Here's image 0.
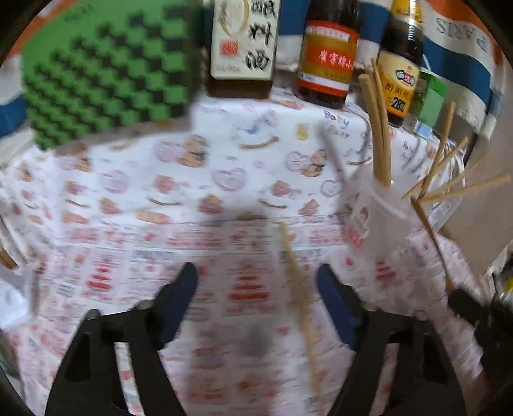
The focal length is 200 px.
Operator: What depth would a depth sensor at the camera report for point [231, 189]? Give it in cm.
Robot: ~21.9 cm
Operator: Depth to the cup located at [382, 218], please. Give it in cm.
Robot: ~17.3 cm
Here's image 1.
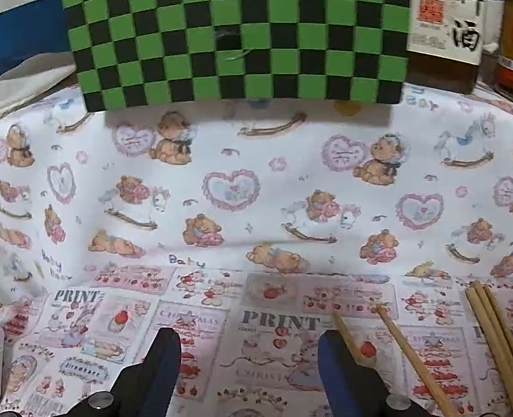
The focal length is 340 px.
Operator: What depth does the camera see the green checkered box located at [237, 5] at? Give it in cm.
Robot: ~13.6 cm
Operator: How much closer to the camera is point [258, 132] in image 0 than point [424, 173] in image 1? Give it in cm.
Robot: 2.7 cm
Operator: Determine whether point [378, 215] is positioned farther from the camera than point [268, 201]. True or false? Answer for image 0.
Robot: false
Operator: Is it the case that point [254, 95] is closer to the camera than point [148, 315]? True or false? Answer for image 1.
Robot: true
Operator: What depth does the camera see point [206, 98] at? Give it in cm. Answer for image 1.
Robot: ~16.6 cm
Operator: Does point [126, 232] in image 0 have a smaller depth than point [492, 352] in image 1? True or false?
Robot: false
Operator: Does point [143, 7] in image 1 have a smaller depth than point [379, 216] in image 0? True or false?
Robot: true
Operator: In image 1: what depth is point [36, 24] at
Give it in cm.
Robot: ~19.0 cm
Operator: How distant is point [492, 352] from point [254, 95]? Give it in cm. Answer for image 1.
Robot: ~23.1 cm
